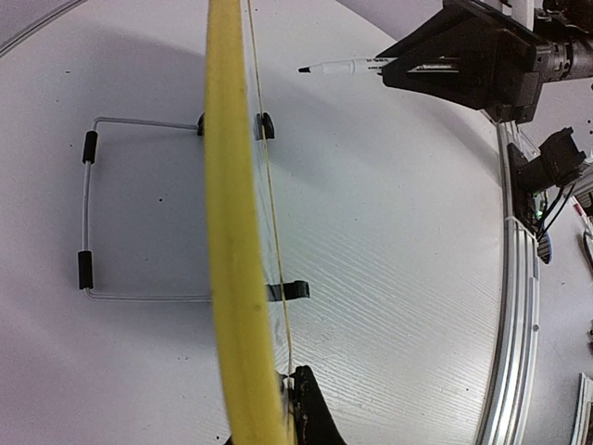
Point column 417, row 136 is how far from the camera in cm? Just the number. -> 41.2
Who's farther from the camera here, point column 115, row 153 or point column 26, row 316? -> point column 115, row 153
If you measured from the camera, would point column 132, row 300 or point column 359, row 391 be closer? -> point column 132, row 300
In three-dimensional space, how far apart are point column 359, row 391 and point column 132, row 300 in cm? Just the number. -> 20.2
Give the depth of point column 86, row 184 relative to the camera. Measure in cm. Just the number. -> 22.1
